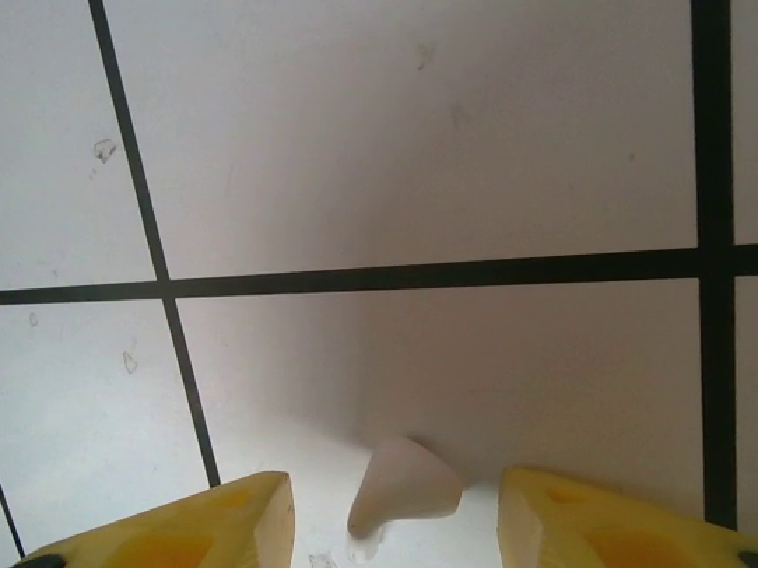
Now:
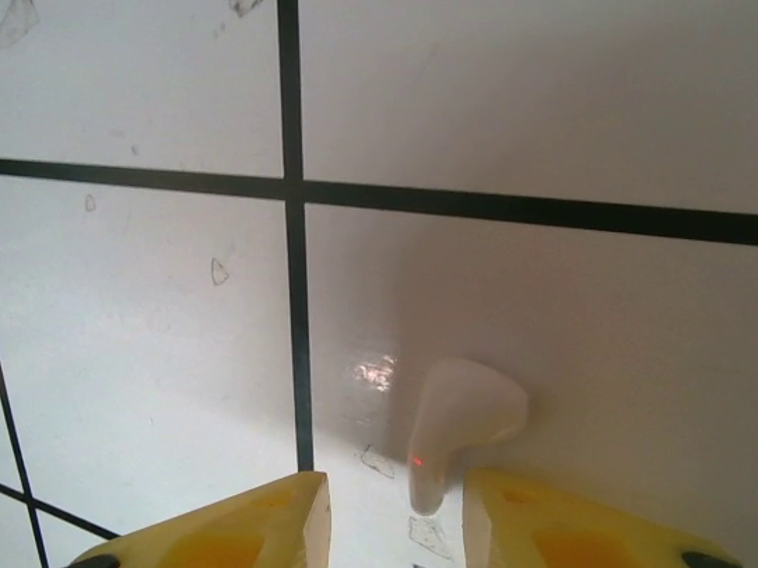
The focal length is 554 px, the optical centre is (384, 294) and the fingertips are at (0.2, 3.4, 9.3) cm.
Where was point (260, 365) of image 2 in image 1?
[174, 437]
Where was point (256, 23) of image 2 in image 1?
[115, 165]
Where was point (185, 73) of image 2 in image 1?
[77, 209]
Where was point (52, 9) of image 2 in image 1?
out of view
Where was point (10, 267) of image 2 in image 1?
out of view
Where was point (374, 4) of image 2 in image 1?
[186, 141]
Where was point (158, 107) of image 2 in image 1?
[64, 237]
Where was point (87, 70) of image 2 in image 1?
[14, 217]
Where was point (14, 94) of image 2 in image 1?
out of view
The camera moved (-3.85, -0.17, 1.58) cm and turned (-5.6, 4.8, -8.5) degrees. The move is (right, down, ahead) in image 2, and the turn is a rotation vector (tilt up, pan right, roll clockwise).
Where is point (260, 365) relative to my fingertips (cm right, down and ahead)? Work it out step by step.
In image 1: (174, 437)
Lens distortion: small
Without the rotation = (174, 437) rotated by (5.6, -4.8, 8.5) degrees = (108, 348)
Shift in x = 108 − 260 = -152 px
Pixels from centre = 108 − 384 = -276 px
Depth = (focal length × move right − pixels from centre × move ahead) ÷ shift = (554 × (-3.85) − (-276) × 1.58) ÷ (-152) = (-2132.9 − (-436.08)) ÷ (-152) = -1696.82 ÷ (-152) = 11.2 cm
Right of the camera = (x − centre x) × depth ÷ focal length = (260 − 384) × 11.2 ÷ 554 = -2.5 cm
Down from the camera = (y − centre y) × depth ÷ focal length = (365 − 294) × 11.2 ÷ 554 = 1.4 cm
Offset = (right, down, depth) − fingertips = (-2.5, 1.4, 11.2) − (0.2, 3.4, 9.3) = (-2.7, -2.0, 1.9) cm
Between the fingers? no
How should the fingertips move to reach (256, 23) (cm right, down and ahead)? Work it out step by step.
In image 1: (115, 165)
Lens distortion: small
Without the rotation = (115, 165) rotated by (5.6, -4.8, 8.5) degrees = (74, 54)
Shift in x = 74 − 256 = -182 px
Pixels from centre = 74 − 384 = -310 px
Depth = (focal length × move right − pixels from centre × move ahead) ÷ shift = (554 × (-3.85) − (-310) × 1.58) ÷ (-182) = (-2132.9 − (-489.8)) ÷ (-182) = -1643.1 ÷ (-182) = 9.0 cm
Right of the camera = (x − centre x) × depth ÷ focal length = (256 − 384) × 9.0 ÷ 554 = -2.1 cm
Down from the camera = (y − centre y) × depth ÷ focal length = (23 − 294) × 9.0 ÷ 554 = -4.4 cm
Offset = (right, down, depth) − fingertips = (-2.1, -4.4, 9.0) − (0.2, 3.4, 9.3) = (-2.3, -7.8, -0.3) cm
Between the fingers? no
